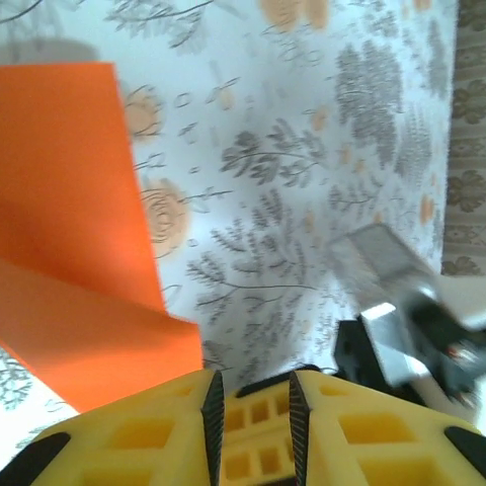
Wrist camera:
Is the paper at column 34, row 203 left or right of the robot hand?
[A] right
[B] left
[B]
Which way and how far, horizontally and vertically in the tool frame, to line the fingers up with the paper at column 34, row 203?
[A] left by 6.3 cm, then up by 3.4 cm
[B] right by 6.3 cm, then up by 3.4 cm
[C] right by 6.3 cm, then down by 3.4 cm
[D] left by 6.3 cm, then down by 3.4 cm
[A]
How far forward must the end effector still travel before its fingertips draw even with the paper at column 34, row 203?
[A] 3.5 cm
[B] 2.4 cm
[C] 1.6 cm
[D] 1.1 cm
[A]
